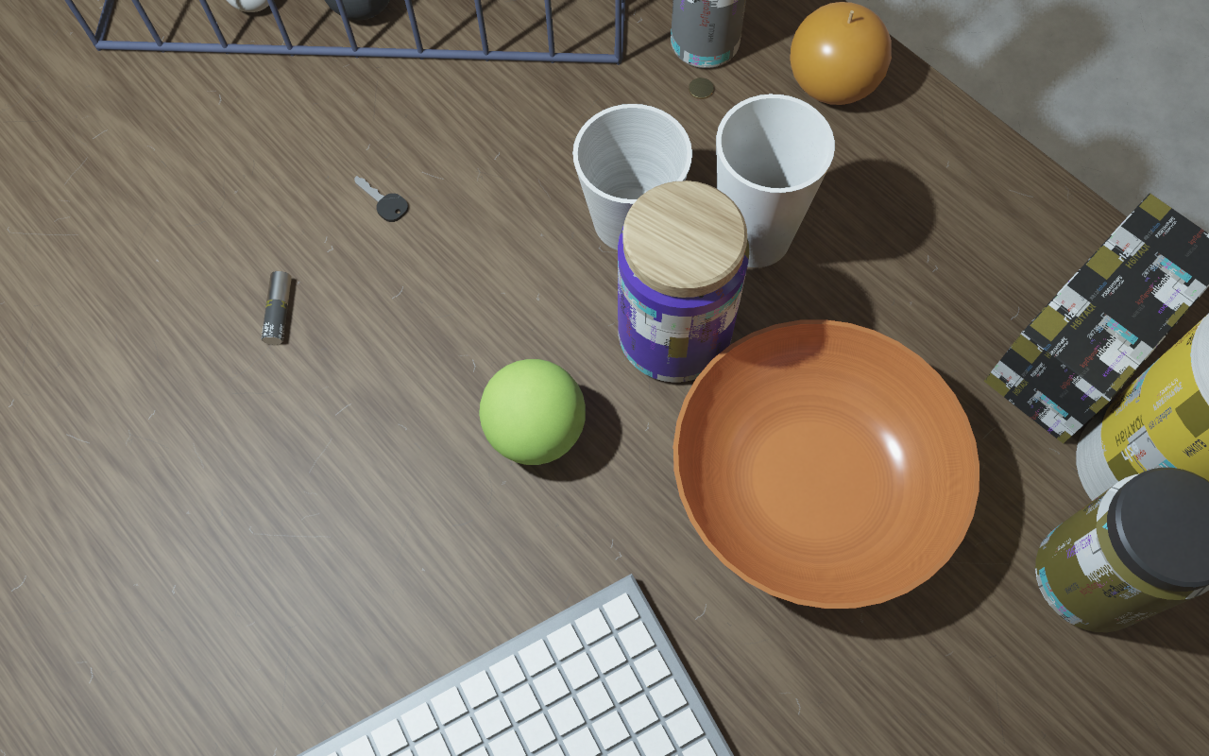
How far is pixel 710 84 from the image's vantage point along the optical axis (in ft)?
2.710

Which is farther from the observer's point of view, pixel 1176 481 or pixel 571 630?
pixel 571 630

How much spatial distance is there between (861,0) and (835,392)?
143.8 cm

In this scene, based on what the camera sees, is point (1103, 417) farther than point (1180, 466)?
Yes

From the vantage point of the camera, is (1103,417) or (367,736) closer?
(367,736)

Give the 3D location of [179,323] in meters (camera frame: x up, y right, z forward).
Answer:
(0.037, -0.293, 0.754)

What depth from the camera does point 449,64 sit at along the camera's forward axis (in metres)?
0.839

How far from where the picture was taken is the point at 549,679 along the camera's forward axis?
2.100 ft

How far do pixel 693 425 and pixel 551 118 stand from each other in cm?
27.9

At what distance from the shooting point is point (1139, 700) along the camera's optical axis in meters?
0.647

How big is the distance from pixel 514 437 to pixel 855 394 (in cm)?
22.6

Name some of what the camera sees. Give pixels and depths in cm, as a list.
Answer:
- ball (532, 411): 65.6 cm
- jar (1129, 552): 56.3 cm

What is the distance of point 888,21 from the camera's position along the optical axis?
6.318 ft

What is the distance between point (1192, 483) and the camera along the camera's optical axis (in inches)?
22.66

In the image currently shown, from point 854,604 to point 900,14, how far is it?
5.133ft

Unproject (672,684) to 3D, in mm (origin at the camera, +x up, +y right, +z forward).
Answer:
(-179, 39, 638)

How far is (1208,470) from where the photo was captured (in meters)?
0.589

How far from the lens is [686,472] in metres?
0.668
